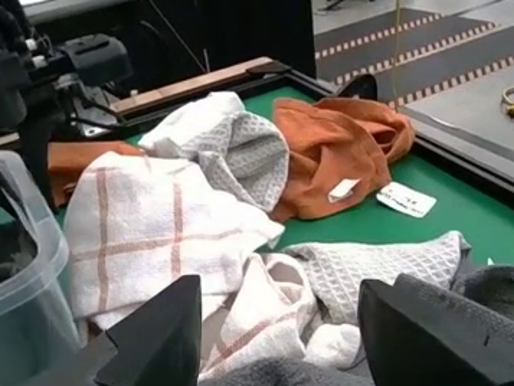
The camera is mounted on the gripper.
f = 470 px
Suppose the photo fades out column by column, beginning on the left. Is the rust-orange towel at 350,134 gone before the middle of the picture?
Answer: No
To approach the white tag at 398,196, should a gripper at the image's centre head right or left in the picture?
Answer: Right
